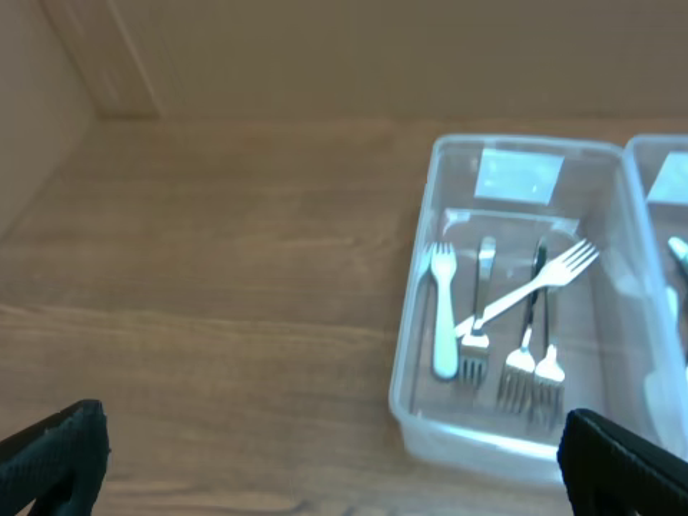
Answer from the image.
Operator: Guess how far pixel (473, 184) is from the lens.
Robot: Pixel (473, 184) sits about 52.4 centimeters away.
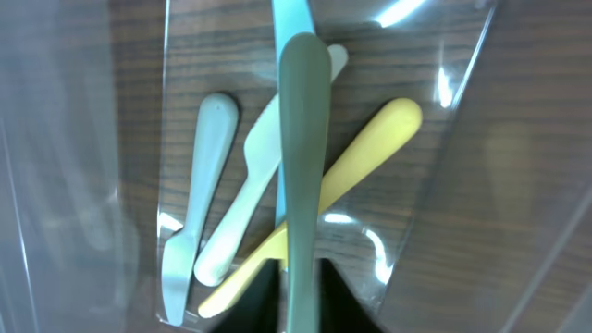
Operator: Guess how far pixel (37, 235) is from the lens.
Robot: Pixel (37, 235) sits about 22.7 centimeters away.
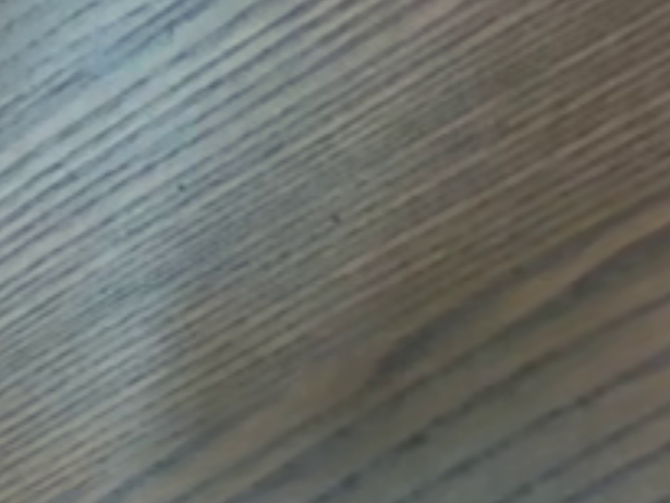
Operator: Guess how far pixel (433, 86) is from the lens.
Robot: Pixel (433, 86) sits about 24.9 centimeters away.
